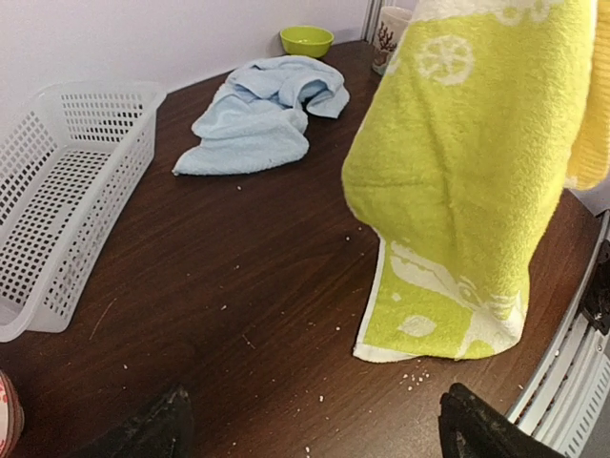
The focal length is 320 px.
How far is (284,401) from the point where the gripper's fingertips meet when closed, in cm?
20.2

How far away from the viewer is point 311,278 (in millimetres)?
341

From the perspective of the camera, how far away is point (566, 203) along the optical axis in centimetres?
46.4

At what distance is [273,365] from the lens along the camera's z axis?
286 mm

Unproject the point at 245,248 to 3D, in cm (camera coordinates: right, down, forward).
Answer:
(-7.5, 1.0, 35.3)

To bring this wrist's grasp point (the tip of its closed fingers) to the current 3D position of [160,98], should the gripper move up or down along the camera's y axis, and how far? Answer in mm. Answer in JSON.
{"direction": "up", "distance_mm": 222}

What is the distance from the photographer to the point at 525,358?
1.002ft

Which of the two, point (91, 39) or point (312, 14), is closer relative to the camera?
point (91, 39)

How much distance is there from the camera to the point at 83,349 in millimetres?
266

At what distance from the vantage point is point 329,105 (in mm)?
480

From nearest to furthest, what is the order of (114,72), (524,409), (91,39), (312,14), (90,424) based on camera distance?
(90,424)
(524,409)
(91,39)
(114,72)
(312,14)

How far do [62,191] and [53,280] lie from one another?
217mm

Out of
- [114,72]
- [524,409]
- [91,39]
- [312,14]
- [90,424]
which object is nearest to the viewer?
[90,424]

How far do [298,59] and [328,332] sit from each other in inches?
17.85

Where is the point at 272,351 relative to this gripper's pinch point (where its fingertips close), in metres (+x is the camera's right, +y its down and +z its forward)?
(-0.040, 0.055, 0.201)

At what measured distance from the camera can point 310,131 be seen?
475 millimetres

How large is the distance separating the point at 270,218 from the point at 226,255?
0.070 m

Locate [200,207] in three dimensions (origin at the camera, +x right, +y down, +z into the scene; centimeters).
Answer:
(-13.8, -3.9, 37.8)

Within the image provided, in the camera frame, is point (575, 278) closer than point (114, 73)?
Yes

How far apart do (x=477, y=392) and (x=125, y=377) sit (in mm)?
361

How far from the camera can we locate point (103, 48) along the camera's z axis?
38.6 centimetres

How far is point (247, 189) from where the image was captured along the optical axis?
15.73 inches

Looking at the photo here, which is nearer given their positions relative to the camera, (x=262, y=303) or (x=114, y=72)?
(x=262, y=303)

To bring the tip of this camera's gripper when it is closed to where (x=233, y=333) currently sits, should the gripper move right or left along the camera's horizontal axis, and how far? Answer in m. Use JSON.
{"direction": "left", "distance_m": 0.079}

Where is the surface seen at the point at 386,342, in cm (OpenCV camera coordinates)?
(7.3, 10.2, 30.2)

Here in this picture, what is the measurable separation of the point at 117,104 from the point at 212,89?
201mm

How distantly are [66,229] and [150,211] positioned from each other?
0.147 metres
